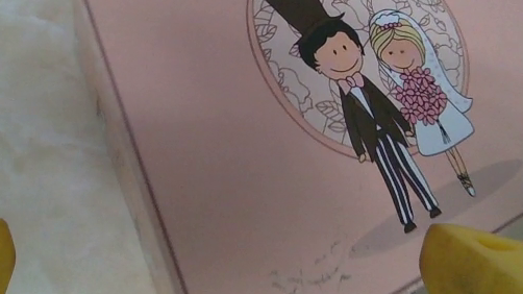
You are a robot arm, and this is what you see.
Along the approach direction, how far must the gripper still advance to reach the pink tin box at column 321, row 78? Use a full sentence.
In the gripper's forward direction, the gap from the tips to the pink tin box measures 0.090 m.
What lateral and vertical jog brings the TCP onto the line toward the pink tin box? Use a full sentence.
Before approaching the pink tin box, the arm must first move 0.044 m right and 0.001 m up.
